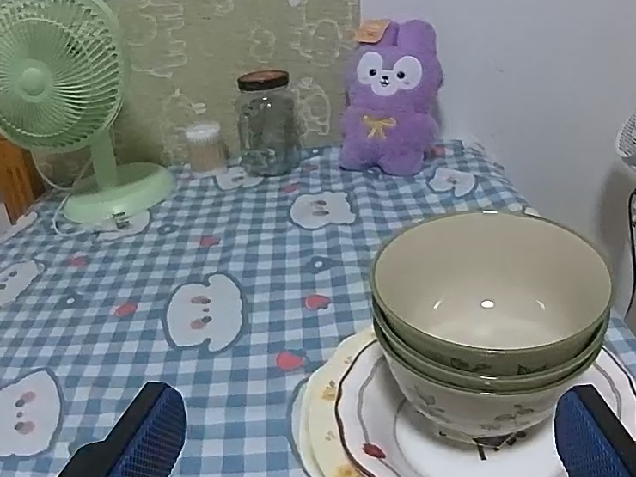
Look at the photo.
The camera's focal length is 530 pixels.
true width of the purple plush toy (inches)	4.6
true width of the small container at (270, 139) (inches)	3.2
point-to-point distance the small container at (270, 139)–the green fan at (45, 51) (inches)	12.9
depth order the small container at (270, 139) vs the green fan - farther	small container
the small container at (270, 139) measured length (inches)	5.9
